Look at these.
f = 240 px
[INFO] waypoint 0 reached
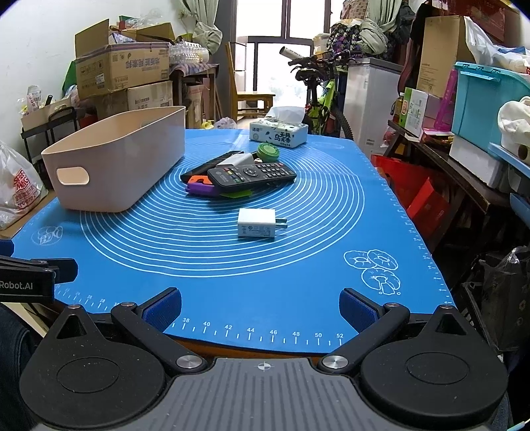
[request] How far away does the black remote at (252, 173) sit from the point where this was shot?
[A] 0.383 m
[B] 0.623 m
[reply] [A]
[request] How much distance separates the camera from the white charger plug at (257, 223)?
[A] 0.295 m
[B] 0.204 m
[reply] [A]
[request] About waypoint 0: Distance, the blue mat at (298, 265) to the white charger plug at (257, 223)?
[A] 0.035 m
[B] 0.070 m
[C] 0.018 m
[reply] [B]
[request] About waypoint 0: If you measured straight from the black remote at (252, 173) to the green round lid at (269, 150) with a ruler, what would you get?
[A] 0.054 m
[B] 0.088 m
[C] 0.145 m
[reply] [C]
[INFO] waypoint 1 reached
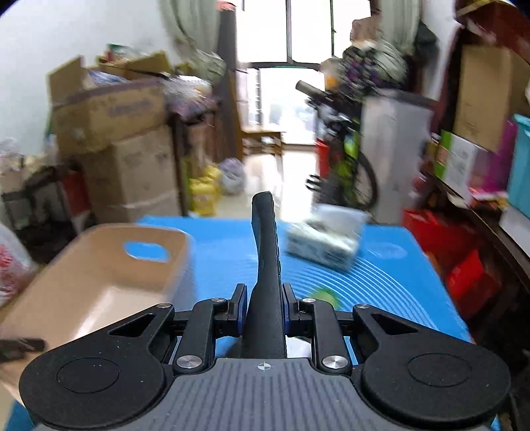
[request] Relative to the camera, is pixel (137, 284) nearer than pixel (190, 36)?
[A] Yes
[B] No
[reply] [A]
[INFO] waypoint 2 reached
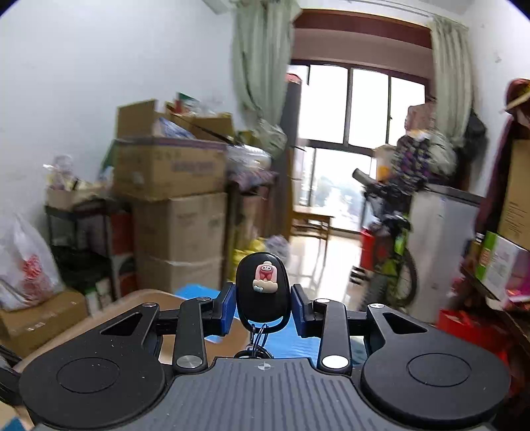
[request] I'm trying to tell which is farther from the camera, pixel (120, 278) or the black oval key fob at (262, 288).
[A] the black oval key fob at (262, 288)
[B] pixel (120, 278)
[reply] [B]
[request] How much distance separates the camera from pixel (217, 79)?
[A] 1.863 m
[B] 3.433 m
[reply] [A]
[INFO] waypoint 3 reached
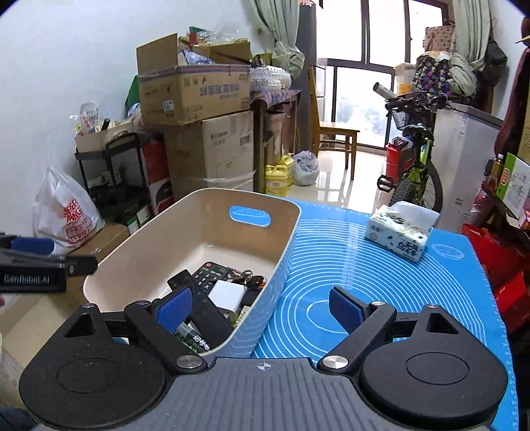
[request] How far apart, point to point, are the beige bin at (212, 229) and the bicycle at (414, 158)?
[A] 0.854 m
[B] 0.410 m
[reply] [A]
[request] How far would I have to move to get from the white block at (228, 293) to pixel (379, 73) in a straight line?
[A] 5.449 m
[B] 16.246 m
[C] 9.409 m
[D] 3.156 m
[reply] [D]
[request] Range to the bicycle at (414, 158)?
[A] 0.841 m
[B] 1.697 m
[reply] [A]
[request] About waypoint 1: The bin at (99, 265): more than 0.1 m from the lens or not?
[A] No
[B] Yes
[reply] [B]
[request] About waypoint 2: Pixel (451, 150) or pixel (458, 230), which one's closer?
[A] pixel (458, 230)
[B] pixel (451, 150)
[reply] [A]
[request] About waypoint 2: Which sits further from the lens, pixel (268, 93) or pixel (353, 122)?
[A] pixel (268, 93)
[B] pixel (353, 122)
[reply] [B]
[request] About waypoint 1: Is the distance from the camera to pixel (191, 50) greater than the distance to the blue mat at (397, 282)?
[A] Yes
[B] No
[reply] [A]
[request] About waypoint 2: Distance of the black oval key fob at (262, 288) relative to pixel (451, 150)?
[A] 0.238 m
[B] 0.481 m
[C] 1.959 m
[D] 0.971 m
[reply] [C]
